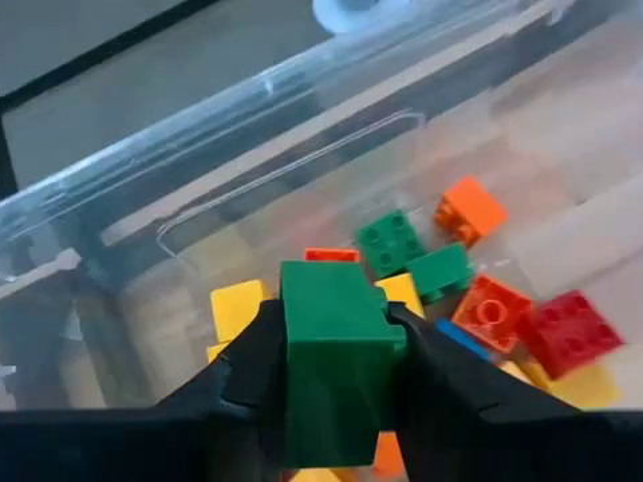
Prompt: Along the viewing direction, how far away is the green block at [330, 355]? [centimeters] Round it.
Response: 8 centimeters.

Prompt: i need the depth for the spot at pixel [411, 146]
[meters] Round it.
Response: 0.29 meters.

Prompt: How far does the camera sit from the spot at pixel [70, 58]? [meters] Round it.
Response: 1.41 meters.

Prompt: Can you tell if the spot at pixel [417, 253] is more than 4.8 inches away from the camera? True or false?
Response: True.

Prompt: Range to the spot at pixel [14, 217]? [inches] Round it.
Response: 6 inches.

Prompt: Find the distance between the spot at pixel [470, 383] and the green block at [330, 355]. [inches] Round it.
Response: 1 inch.

